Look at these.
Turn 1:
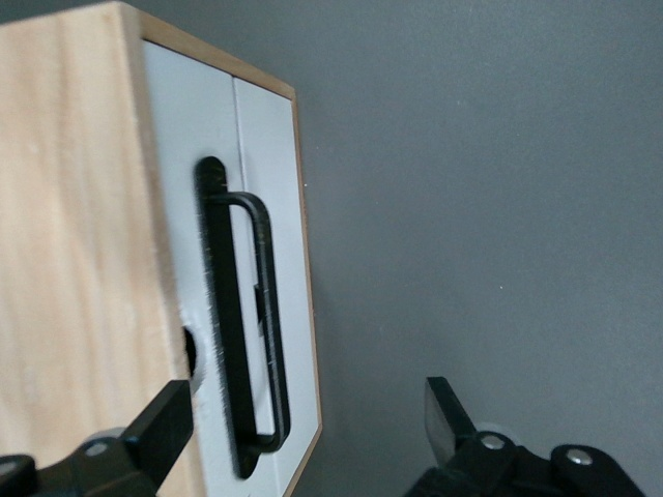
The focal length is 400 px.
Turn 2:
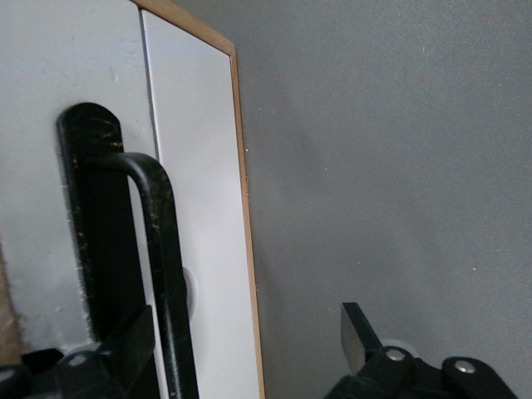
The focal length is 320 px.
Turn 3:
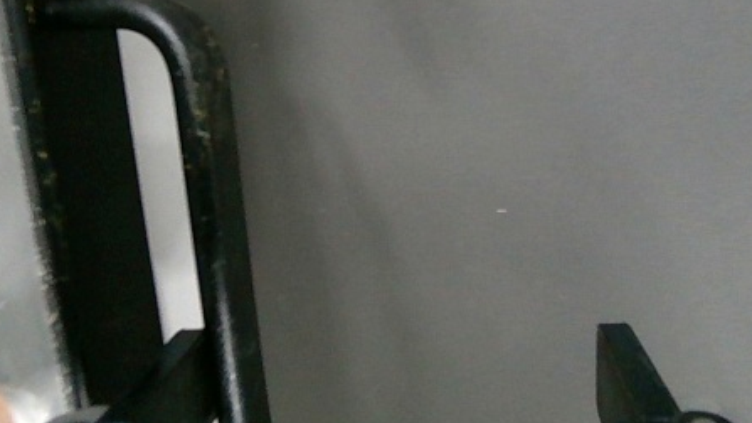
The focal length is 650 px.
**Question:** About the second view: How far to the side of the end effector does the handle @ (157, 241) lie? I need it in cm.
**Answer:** Left by 3.3 cm.

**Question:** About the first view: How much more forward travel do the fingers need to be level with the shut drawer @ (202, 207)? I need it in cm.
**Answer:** 6.4 cm.

